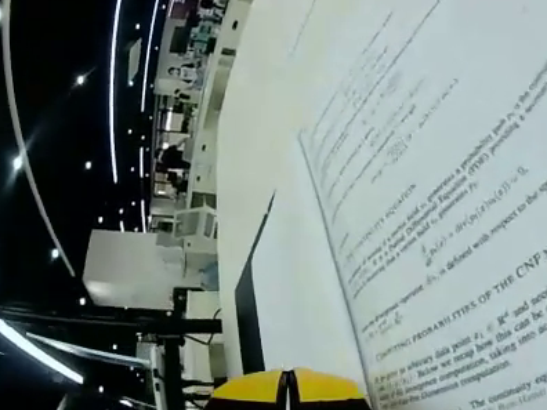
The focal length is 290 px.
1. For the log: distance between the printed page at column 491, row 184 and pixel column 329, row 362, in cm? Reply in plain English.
Straight-line distance, the printed page at column 491, row 184 to pixel column 329, row 362: 12.1 centimetres.
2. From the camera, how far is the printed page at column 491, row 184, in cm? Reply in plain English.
The camera sees the printed page at column 491, row 184 at a depth of 6.6 centimetres.
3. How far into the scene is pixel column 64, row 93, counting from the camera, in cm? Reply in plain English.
In camera coordinates, pixel column 64, row 93 has a depth of 311.5 centimetres.
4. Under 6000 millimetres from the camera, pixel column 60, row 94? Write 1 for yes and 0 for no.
1
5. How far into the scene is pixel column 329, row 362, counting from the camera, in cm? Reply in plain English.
Measured from the camera, pixel column 329, row 362 is 13.8 centimetres away.
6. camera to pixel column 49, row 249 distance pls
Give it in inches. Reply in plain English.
Pixel column 49, row 249 appears at a camera distance of 119.7 inches.
